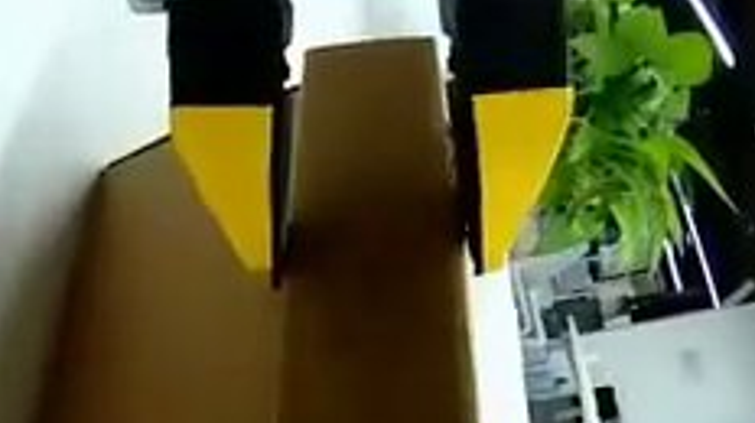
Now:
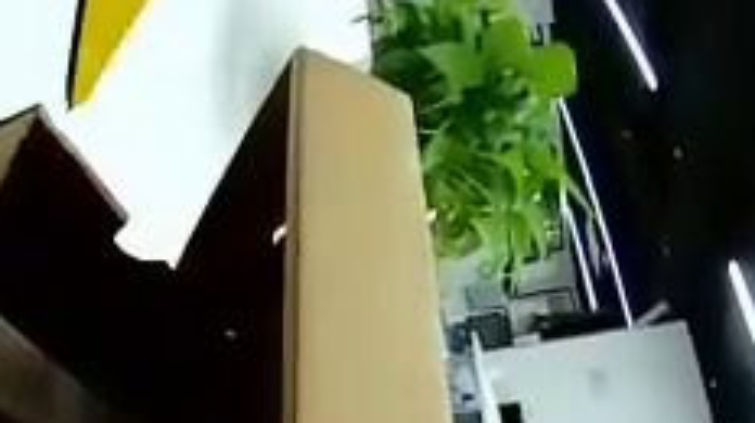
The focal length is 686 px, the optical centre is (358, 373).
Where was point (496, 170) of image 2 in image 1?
[635, 157]
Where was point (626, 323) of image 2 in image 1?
[713, 303]
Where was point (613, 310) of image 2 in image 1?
[699, 291]
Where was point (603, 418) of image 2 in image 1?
[695, 399]
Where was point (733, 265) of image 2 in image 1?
out of view
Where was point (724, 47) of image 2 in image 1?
out of view
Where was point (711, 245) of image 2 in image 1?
out of view
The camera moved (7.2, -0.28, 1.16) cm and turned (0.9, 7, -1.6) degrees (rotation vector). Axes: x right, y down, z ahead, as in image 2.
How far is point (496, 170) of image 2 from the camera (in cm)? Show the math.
In image 1: (635, 157)
Lens distortion: too large to triangulate
Estimated depth ≈ 66.2 cm
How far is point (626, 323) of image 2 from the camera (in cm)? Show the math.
In image 1: (713, 303)
Lens distortion: too large to triangulate
Estimated depth ≈ 465.4 cm
